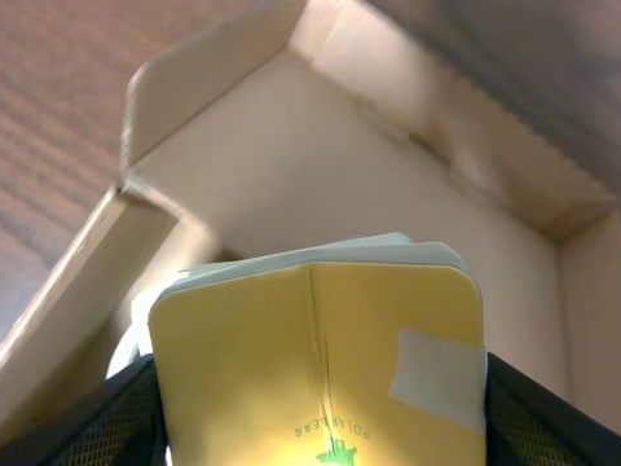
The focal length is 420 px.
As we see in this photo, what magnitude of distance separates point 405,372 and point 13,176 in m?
0.231

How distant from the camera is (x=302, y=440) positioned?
8.8 cm

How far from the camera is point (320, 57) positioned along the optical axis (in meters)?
0.227

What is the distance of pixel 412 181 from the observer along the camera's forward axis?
21.0 centimetres

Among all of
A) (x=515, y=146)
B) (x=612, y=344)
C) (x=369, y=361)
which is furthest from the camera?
(x=515, y=146)

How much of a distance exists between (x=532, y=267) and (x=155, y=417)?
7.90 inches

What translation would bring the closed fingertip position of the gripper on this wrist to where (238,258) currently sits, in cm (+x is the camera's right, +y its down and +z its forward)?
(-2.6, -2.6, 4.3)

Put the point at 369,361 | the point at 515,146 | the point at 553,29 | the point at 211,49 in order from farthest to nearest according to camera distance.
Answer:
the point at 553,29, the point at 515,146, the point at 211,49, the point at 369,361

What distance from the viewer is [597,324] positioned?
0.614ft

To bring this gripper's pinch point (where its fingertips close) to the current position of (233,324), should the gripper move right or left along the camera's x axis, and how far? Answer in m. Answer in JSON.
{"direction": "left", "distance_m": 0.018}

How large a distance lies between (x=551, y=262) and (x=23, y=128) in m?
0.295

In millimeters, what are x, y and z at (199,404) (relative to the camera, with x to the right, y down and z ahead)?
(-23, 35, 87)

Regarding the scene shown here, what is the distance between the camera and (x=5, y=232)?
22.3 centimetres

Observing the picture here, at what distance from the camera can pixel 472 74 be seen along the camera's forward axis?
0.253m

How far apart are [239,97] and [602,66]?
9.40 inches

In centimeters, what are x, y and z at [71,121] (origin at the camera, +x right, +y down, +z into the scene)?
(-12.7, -6.0, 22.6)

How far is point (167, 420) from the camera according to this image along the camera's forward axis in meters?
0.085

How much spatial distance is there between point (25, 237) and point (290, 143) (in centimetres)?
15.3

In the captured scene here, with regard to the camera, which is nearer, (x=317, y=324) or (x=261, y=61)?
(x=317, y=324)

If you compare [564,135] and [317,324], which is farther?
[564,135]

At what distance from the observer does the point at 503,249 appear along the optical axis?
0.215m

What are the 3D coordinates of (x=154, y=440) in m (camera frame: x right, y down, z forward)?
(-0.031, 0.041, 0.083)

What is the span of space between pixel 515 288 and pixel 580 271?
4.5 centimetres

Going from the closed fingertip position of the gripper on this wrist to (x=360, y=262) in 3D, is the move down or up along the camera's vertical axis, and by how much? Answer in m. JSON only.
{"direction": "up", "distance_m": 0.028}

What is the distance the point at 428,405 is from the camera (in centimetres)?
8.3

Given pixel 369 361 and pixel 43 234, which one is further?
pixel 43 234

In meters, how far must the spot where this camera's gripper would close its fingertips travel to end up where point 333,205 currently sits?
0.090
